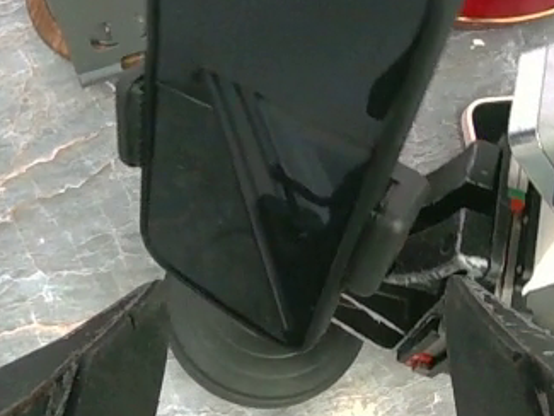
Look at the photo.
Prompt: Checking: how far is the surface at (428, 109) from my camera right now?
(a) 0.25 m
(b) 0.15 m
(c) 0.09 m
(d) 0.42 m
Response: d

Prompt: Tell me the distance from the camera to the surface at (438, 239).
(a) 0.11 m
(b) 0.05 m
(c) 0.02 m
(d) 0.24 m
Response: d

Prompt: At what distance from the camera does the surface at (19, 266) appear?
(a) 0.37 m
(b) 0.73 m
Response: a

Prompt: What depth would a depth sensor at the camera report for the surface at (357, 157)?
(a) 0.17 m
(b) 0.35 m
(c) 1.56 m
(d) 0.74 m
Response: a

